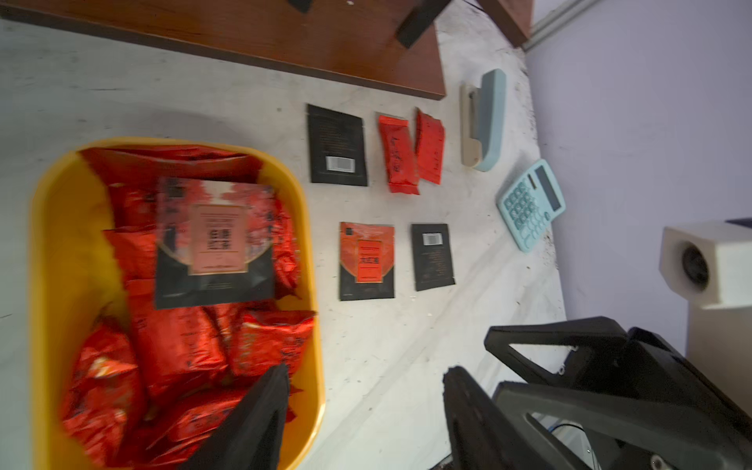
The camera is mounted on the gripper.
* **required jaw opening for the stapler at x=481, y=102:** 2.7 inches
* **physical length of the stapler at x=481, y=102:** 5.9 inches
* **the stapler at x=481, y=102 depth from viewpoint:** 17.3 inches
